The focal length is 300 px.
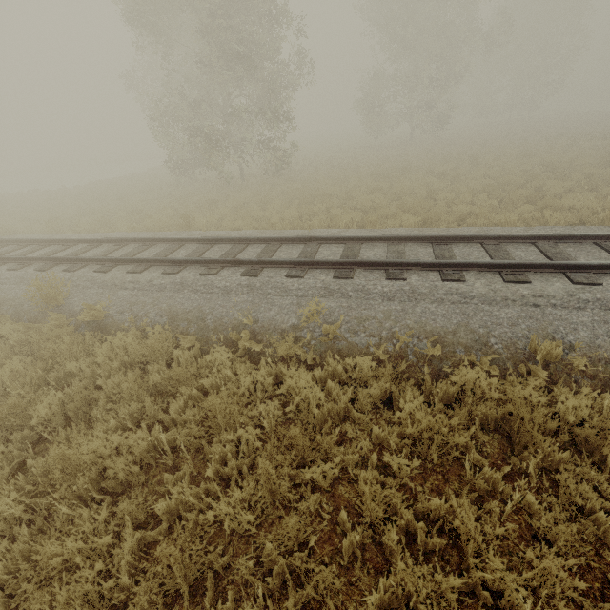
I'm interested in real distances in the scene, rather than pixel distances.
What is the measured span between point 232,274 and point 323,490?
16.6 ft

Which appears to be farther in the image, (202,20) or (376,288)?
(202,20)

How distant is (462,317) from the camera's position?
5.17 meters

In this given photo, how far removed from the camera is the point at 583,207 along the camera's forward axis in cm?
994

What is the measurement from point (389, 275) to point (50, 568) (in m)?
6.18

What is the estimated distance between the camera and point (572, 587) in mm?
2656

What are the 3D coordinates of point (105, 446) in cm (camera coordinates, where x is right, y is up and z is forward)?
(-272, -193, 416)

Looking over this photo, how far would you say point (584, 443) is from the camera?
3.60 meters

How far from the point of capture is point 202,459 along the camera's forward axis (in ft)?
13.2

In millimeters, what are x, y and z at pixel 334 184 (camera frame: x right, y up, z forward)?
(1626, 6745, 17062)

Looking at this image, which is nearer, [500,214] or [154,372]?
[154,372]

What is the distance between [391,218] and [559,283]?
5.77 meters

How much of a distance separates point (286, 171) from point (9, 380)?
19.5m

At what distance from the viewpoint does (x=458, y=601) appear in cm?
265

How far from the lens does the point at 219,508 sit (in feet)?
10.5

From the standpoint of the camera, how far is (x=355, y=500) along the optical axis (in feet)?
11.2

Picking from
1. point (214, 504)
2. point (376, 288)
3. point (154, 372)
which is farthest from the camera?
point (376, 288)

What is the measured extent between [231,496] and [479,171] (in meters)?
17.1

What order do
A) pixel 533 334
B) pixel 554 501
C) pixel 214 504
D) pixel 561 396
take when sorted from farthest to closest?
pixel 533 334 → pixel 561 396 → pixel 554 501 → pixel 214 504

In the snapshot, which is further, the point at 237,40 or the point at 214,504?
the point at 237,40

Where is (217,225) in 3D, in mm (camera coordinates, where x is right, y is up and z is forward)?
(-3576, 3264, 12508)

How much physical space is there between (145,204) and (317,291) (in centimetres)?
1519
